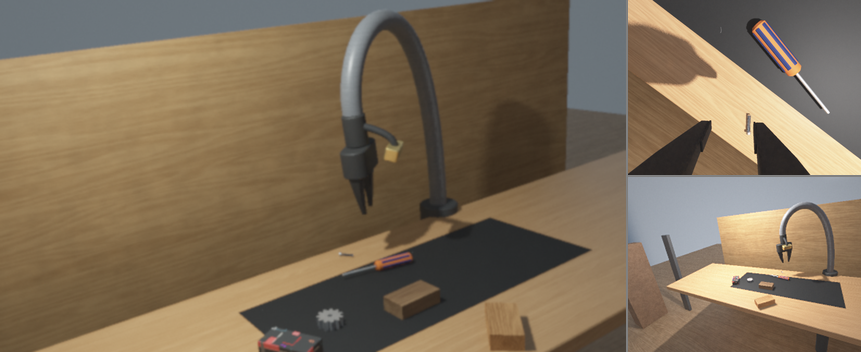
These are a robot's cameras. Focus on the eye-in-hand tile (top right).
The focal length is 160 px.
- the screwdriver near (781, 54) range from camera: 186 mm
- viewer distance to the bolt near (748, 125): 230 mm
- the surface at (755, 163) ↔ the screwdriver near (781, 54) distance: 559 mm
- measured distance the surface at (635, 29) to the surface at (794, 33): 210 mm
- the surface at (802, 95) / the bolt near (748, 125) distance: 86 mm
